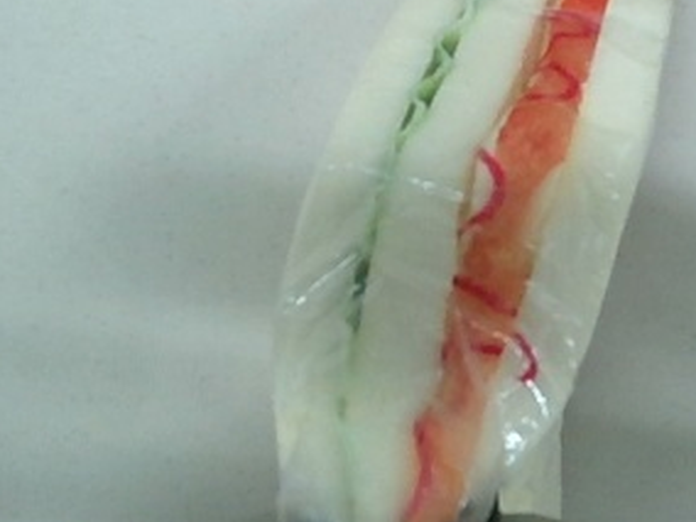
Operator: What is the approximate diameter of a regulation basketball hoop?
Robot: A regulation basketball hoop is approximately 46 centimetres (18 inches) in diameter.
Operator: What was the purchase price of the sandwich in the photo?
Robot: The photo cannot show this.
Operator: The sandwich near x=471, y=278 closer than 78 millimeters to the lens?
Robot: nope
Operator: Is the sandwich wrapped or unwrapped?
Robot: Wrapped in clear film.
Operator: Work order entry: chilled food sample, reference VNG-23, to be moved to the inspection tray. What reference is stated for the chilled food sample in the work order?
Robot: The stated reference is VNG-23.
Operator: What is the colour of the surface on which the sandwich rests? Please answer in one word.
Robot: Grey
